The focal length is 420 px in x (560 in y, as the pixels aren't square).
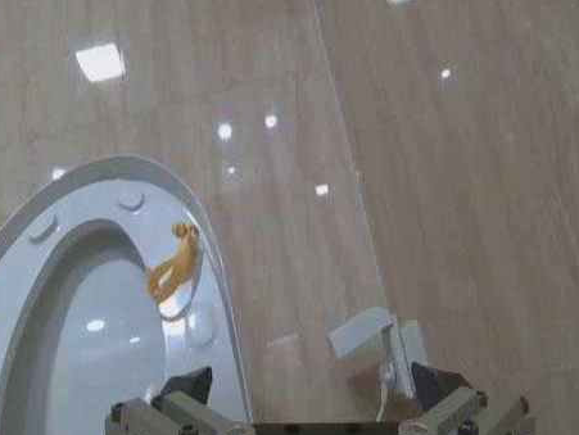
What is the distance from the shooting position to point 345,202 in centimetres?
81.3

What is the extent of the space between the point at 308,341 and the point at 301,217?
0.18m

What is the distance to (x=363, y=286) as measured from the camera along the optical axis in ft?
2.53

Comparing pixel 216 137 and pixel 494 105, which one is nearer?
pixel 494 105

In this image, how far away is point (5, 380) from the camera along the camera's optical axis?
0.54m

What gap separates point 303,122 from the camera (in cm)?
86.8

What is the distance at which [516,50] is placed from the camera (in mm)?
369

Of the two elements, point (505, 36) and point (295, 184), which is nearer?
point (505, 36)

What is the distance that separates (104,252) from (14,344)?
0.15 m

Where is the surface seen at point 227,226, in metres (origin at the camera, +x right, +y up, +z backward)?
(-0.116, -0.014, -0.789)

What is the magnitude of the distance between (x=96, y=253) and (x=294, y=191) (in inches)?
14.11

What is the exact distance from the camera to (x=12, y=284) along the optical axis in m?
0.60

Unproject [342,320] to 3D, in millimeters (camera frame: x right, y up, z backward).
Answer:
(95, -140, -747)

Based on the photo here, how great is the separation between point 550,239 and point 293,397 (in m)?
0.46

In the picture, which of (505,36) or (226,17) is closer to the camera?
(505,36)

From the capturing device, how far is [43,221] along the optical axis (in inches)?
25.41

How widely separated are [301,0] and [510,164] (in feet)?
2.28

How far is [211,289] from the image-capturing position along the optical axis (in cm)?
52.5

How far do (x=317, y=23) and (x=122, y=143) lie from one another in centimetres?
46.0

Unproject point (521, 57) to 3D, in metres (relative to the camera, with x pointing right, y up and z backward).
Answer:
(0.202, 0.104, -0.365)

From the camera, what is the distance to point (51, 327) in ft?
1.96
